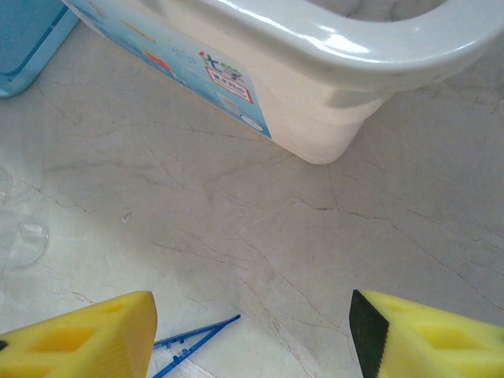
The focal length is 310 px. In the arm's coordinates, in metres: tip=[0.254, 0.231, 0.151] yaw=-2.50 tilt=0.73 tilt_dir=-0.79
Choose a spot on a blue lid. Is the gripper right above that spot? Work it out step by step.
Blue lid: at (28, 21)
Where the gripper would land: (275, 286)
Error right in the image ~ -0.240 m
Error up in the image ~ 0.255 m
Image right, in the arm's axes = (cos(yaw), sin(yaw)) = (cos(-2.50), sin(-2.50)) = (-0.801, -0.598)
Image up, in the arm's axes = (-sin(yaw), cos(yaw)) = (0.598, -0.801)
Move = error right * image right + error up * image up = -0.240 * (-0.801, -0.598) + 0.255 * (0.598, -0.801) = (0.345, -0.061) m
New position = tip + move = (0.254, 0.231) + (0.345, -0.061) = (0.599, 0.170) m
Distance to move = sqrt(0.345**2 + (-0.061)**2) = 0.350 m
Lined up (within 0.02 m)? 0.350 >= 0.02, so no
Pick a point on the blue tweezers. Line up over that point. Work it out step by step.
Blue tweezers: at (213, 330)
Where the gripper would land: (275, 286)
Error right in the image ~ -0.047 m
Error up in the image ~ -0.031 m
Image right, in the arm's axes = (cos(yaw), sin(yaw)) = (cos(-2.50), sin(-2.50)) = (-0.801, -0.598)
Image up, in the arm's axes = (-sin(yaw), cos(yaw)) = (0.598, -0.801)
Move = error right * image right + error up * image up = -0.047 * (-0.801, -0.598) + (-0.031) * (0.598, -0.801) = (0.019, 0.053) m
New position = tip + move = (0.254, 0.231) + (0.019, 0.053) = (0.273, 0.284) m
Distance to move = sqrt(0.019**2 + 0.053**2) = 0.056 m
Lined up before the move (within 0.02 m)? 0.056 >= 0.02, so no
